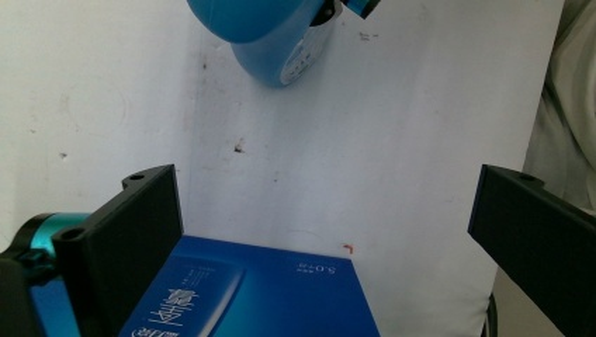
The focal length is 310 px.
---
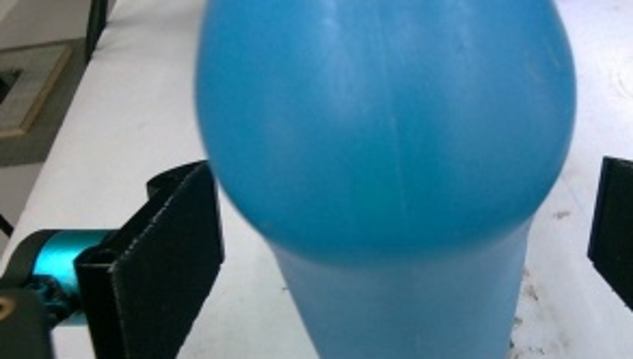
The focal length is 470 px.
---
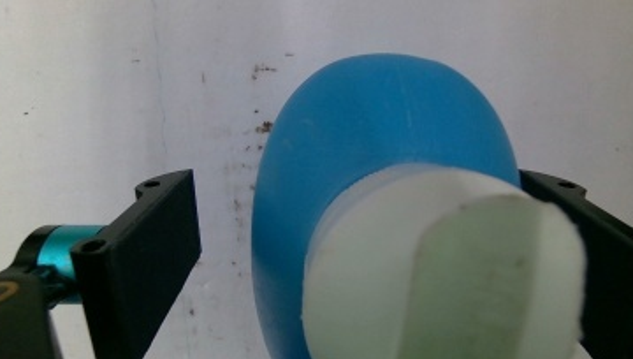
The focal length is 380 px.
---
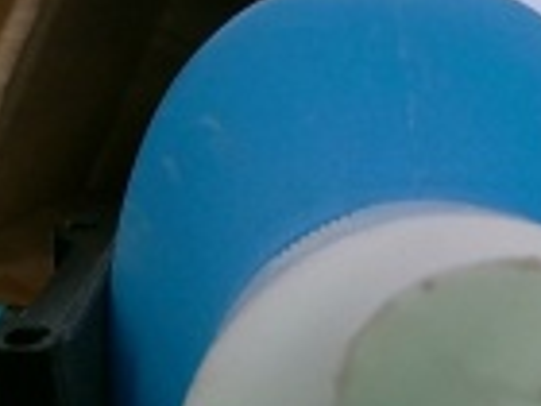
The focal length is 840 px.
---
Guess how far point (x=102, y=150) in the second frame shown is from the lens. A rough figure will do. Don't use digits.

Thirty-one centimetres.

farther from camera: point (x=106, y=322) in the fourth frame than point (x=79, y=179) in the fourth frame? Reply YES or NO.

NO.

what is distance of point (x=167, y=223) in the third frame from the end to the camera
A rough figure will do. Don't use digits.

Eight centimetres.

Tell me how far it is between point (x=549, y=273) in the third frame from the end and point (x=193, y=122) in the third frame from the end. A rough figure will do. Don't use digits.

Twenty-three centimetres.

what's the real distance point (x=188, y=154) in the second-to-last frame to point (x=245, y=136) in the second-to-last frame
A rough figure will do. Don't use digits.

Three centimetres.

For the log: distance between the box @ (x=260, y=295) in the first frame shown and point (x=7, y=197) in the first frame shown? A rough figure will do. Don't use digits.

Twenty-five centimetres.

